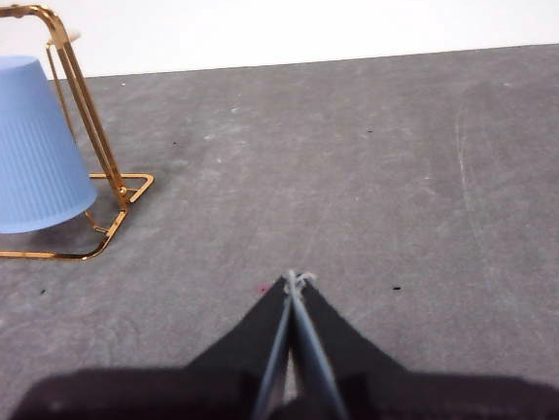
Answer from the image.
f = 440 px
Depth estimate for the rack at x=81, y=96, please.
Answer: 33.3 centimeters
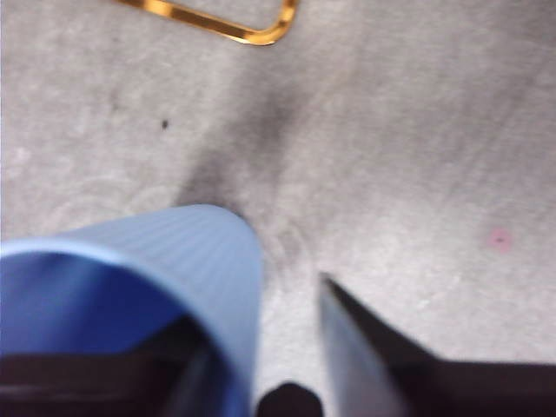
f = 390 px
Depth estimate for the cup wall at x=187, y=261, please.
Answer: 10.1 centimeters
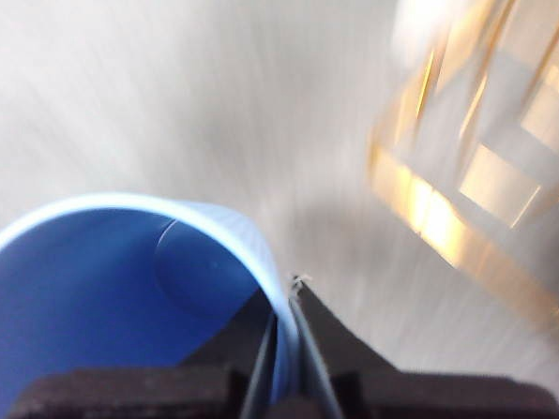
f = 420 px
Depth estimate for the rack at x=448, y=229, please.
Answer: 25.1 centimeters
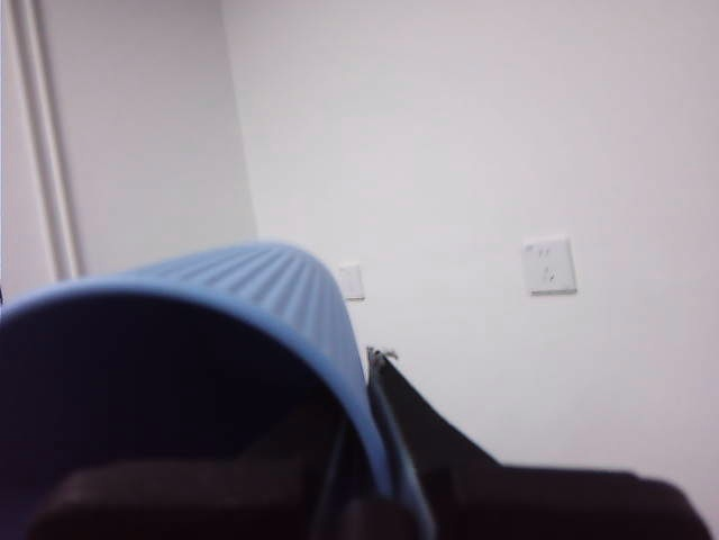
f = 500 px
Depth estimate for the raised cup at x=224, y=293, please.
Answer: 9.2 centimeters
